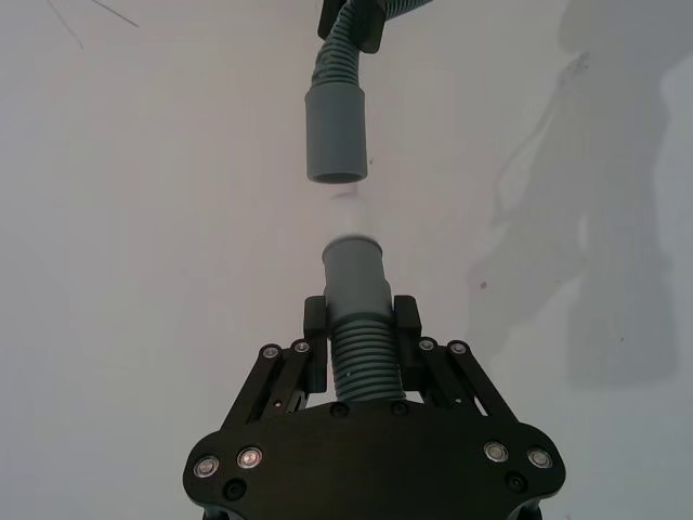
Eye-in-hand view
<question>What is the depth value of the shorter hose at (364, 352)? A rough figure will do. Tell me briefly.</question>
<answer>16 centimeters, roughly.</answer>
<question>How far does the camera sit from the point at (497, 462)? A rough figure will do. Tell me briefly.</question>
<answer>It's 11 centimeters away.</answer>
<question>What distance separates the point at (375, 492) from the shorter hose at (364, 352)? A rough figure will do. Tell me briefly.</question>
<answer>Best guess: 6 centimeters.</answer>
